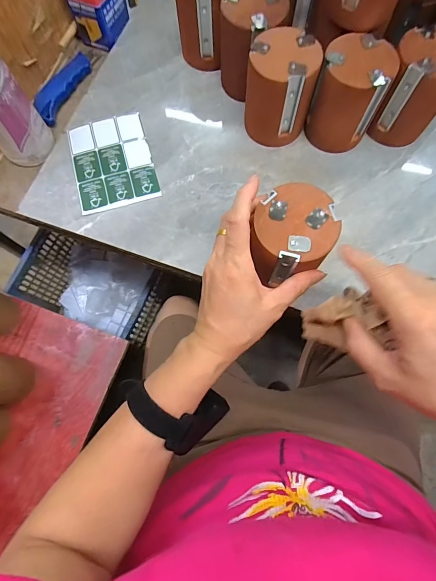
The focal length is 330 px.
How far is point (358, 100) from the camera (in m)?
0.361
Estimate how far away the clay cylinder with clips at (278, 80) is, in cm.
40.2
